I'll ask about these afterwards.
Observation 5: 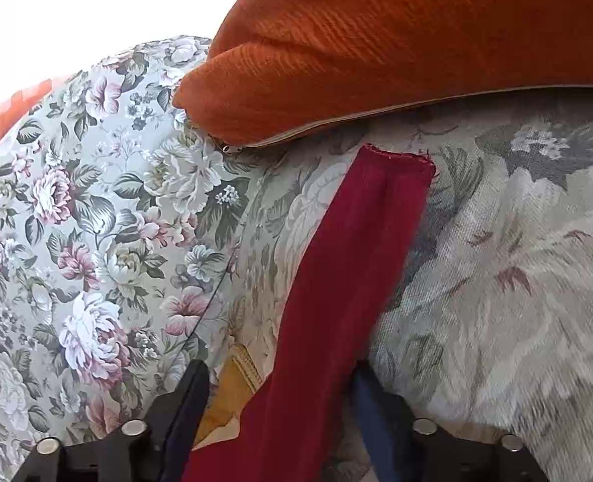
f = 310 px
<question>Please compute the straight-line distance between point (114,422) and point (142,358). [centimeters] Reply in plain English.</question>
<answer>The straight-line distance between point (114,422) and point (142,358) is 10.8 cm.</answer>
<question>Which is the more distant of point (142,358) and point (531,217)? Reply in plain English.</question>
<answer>Given point (142,358) and point (531,217), the farther one from the lens is point (142,358).</answer>
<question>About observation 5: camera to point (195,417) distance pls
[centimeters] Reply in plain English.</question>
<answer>Point (195,417) sits 8.3 cm from the camera.</answer>
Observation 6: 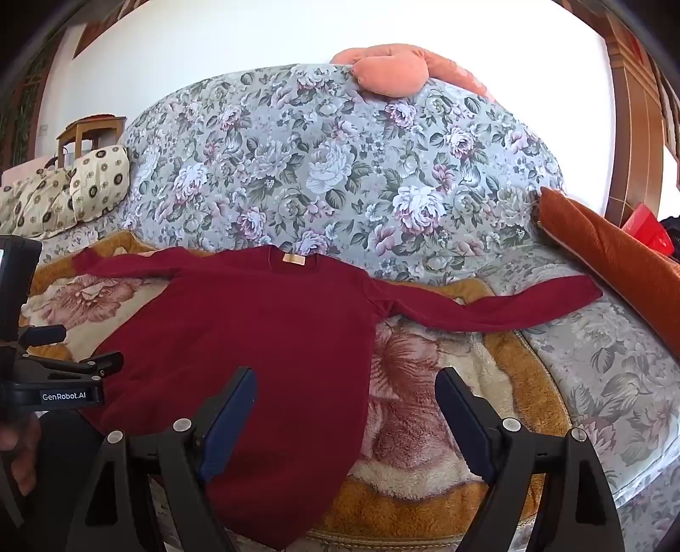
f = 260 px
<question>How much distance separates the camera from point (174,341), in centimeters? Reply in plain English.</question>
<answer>Point (174,341) sits 26.8 cm from the camera.</answer>
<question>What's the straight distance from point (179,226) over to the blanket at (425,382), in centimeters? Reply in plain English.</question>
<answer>A string stretched from point (179,226) to the blanket at (425,382) would measure 67.0 cm.</answer>
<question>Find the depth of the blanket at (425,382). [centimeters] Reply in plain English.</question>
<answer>Relative to the camera, the blanket at (425,382) sits at a depth of 27.3 cm.</answer>
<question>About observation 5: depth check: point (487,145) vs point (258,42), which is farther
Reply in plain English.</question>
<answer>Of point (487,145) and point (258,42), the one sitting further away is point (258,42).</answer>
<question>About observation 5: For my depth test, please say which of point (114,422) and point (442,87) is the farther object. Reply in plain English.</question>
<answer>As for point (114,422) and point (442,87), the farther away is point (114,422).</answer>
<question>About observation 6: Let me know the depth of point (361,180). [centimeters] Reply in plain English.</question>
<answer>By my estimate, point (361,180) is 54.2 cm from the camera.</answer>
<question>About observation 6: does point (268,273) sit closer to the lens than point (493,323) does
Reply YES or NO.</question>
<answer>NO</answer>
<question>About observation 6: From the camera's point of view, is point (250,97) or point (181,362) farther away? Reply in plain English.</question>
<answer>Out of point (181,362) and point (250,97), the one further from the camera is point (250,97).</answer>
